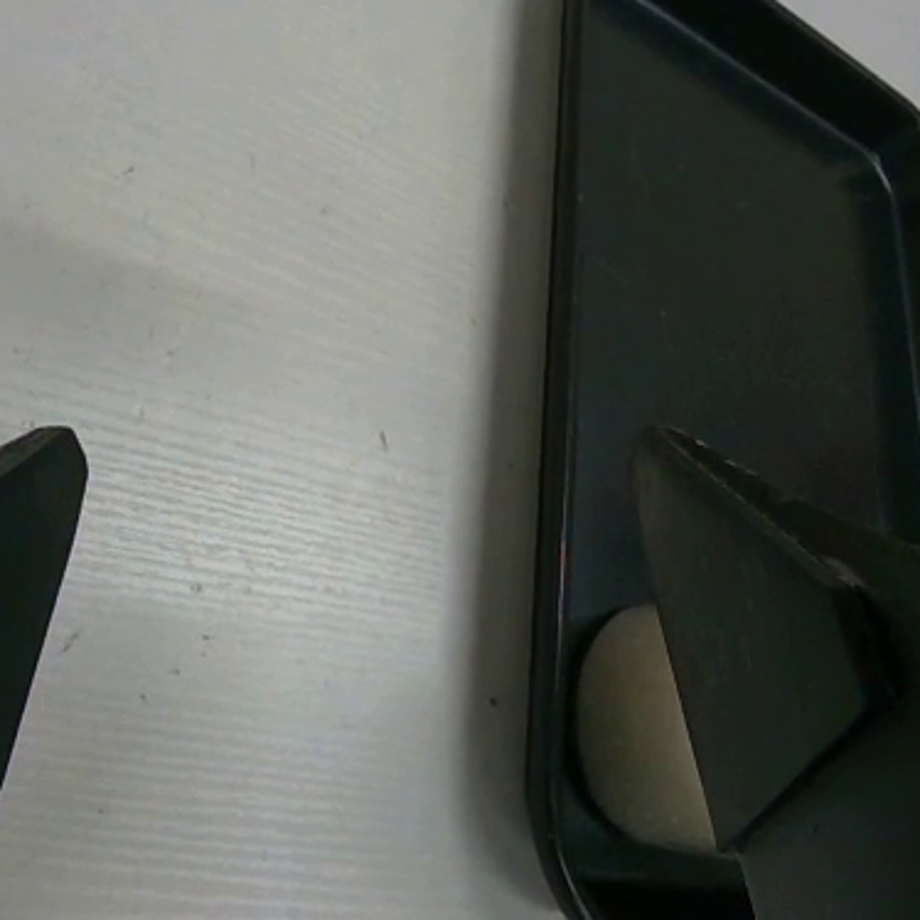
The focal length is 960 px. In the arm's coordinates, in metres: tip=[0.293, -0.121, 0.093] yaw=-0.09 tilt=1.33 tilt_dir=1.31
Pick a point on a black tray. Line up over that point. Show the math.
Black tray: at (763, 281)
Going straight down, the gripper lands at: (153, 538)
Error right in the picture ≈ 0.234 m
Error up in the picture ≈ 0.124 m
Picture right, in the arm's axes = (cos(yaw), sin(yaw)) = (cos(-0.09), sin(-0.09)) = (0.996, -0.090)
Picture up, in the arm's axes = (-sin(yaw), cos(yaw)) = (0.090, 0.996)
Move = error right × picture right + error up × picture up = 0.234 × (0.996, -0.090) + 0.124 × (0.090, 0.996) = (0.244, 0.102) m
Target = tip + move = (0.293, -0.121) + (0.244, 0.102) = (0.537, -0.019) m
Distance to move = √(0.244² + 0.102²) = 0.264 m
Lined up before moving (within 0.02 m)? 0.264 ≥ 0.02, so no
